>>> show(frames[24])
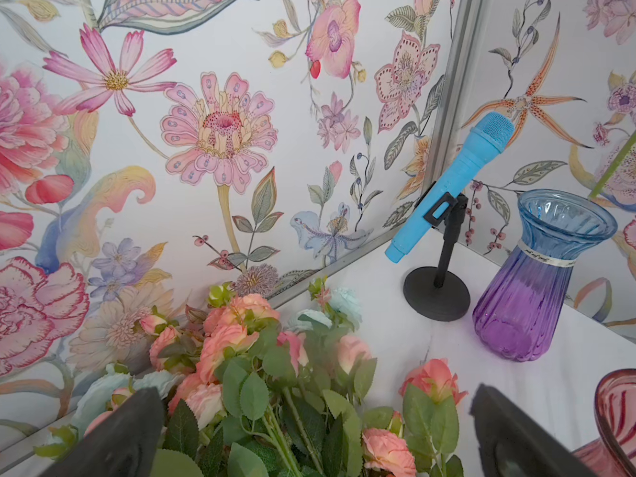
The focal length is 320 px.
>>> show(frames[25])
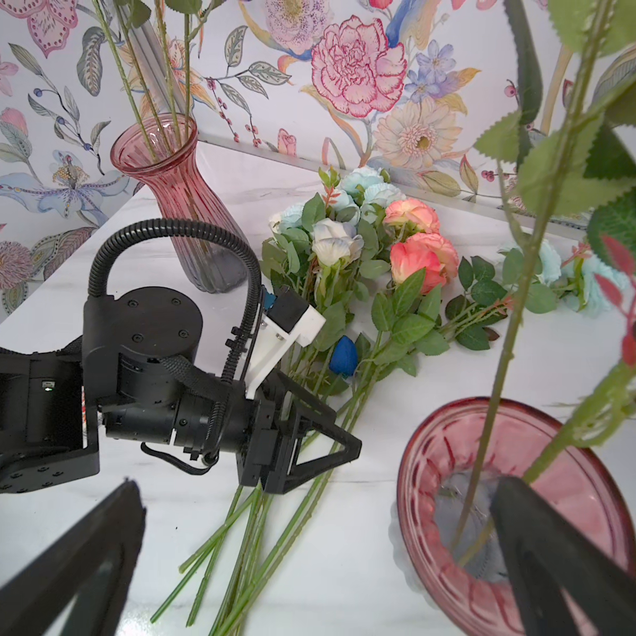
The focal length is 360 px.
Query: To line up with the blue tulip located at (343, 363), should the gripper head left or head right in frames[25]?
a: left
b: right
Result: b
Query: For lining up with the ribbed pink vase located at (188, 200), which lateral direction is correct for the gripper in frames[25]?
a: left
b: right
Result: a
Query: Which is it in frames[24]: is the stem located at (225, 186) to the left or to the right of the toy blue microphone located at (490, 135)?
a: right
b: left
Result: b
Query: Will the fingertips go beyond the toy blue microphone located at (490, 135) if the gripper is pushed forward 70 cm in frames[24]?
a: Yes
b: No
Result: a
